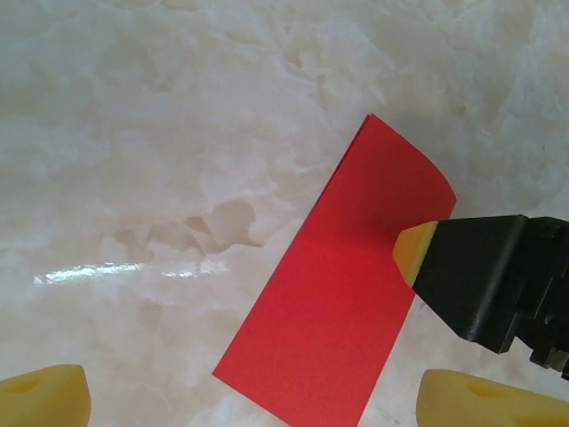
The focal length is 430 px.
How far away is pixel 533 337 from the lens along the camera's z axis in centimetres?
18.8

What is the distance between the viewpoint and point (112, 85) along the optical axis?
0.201m

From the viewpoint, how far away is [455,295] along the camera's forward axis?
0.190 metres

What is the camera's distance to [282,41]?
0.257 m

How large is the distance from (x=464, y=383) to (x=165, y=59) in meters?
0.197

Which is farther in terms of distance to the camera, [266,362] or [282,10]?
[282,10]

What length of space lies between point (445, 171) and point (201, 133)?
0.629ft

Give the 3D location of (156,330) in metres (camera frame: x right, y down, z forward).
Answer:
(-0.062, 0.057, 0.203)

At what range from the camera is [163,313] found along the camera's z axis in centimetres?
20.6

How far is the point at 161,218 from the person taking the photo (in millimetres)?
209

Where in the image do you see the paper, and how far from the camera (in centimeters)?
(346,293), 26.9 centimeters

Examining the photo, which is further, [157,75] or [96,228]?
[157,75]

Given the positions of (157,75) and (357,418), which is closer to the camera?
(157,75)

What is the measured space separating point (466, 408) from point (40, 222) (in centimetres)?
17.5

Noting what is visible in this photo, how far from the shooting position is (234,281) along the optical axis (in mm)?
228

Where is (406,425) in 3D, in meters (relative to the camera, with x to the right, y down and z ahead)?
(0.081, 0.141, 0.289)

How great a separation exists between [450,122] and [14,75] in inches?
11.31

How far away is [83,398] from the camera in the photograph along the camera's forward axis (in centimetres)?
8.7
